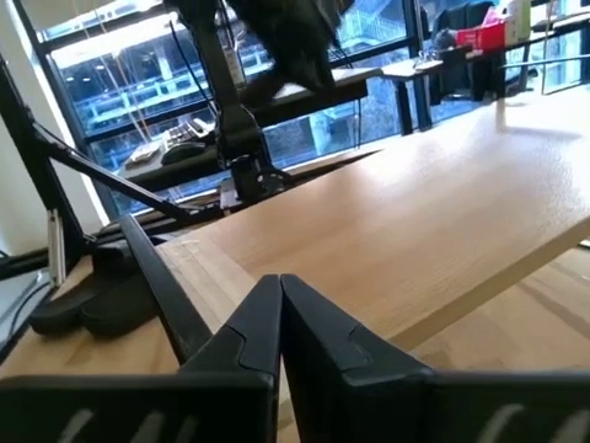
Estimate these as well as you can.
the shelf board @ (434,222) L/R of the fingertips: right
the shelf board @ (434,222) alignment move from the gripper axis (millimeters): 97 to the right; 23 down
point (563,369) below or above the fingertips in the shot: below
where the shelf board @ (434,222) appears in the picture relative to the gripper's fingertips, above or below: above
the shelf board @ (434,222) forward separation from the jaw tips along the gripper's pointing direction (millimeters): 116
